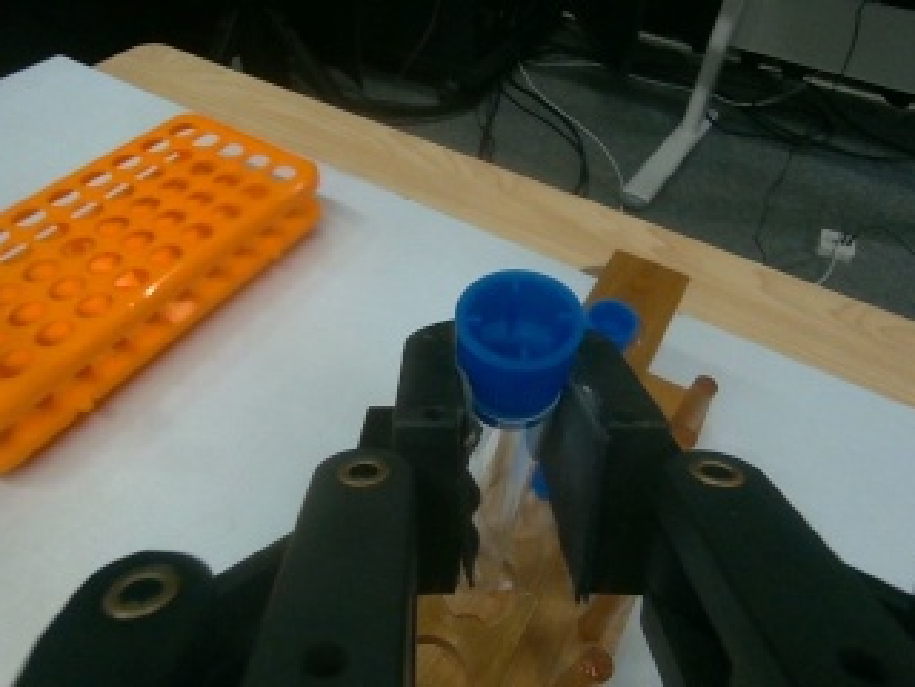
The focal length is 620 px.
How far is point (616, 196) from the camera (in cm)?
150.2
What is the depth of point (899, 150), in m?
1.617
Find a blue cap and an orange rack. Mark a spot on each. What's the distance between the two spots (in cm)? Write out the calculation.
Blue cap: at (521, 322), depth ≈ 8.4 cm
Orange rack: at (58, 293), depth ≈ 31.6 cm
Offset across the image ≈ 20.8 cm
Depth offset = 31.6 - 8.4 = 23.2 cm
Straight-line distance = sqrt(offset across the image^2 + depth offset^2) = sqrt(20.8^2 + 23.2^2) = 31.2 cm
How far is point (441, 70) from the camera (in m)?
1.620
